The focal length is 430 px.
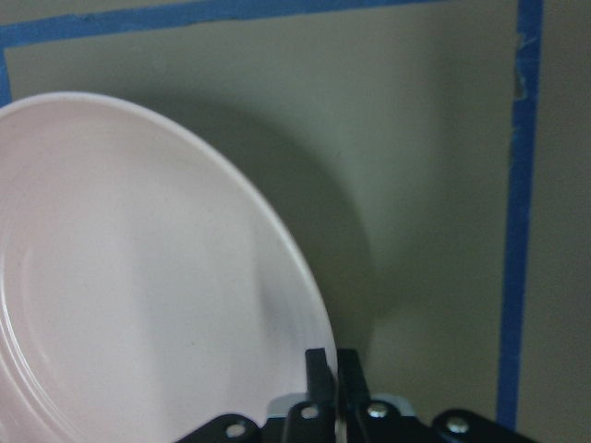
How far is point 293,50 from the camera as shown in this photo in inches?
6.86

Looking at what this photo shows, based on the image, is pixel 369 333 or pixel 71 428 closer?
pixel 369 333

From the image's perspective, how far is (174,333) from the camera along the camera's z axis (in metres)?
0.194

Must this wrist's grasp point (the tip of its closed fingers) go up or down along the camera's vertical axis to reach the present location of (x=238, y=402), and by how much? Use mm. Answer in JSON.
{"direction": "down", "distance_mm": 22}

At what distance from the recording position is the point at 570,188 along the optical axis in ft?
0.558

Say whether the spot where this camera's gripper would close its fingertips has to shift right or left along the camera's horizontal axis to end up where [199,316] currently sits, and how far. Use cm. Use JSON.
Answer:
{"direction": "left", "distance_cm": 5.6}

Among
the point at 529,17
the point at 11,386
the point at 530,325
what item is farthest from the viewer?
the point at 11,386

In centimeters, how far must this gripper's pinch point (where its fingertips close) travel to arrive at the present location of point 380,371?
4.4

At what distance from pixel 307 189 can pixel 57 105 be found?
0.343ft

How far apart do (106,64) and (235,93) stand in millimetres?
60

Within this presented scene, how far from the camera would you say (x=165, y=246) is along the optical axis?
0.187 m

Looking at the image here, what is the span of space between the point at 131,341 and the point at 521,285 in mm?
176

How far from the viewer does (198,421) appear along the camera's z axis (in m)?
0.199

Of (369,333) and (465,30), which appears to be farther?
(369,333)

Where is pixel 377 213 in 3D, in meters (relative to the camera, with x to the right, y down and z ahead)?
(0.033, -0.003, 0.182)

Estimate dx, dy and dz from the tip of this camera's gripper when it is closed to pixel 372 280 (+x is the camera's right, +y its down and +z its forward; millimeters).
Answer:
(20, -32, 28)

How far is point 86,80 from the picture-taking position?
192 millimetres

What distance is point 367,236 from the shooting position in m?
0.185

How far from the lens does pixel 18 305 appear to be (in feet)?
0.692

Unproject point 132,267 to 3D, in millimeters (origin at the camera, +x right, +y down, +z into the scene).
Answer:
(-75, 21, 193)

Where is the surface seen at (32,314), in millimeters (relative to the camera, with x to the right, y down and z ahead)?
(-132, 46, 211)

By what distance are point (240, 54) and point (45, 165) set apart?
97mm

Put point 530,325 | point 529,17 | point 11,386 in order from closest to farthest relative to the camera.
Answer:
point 529,17
point 530,325
point 11,386

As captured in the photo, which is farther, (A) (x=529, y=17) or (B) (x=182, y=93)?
(B) (x=182, y=93)

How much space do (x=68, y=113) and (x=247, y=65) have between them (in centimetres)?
7.4

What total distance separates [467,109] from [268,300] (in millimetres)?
112

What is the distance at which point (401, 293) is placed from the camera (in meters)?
0.187
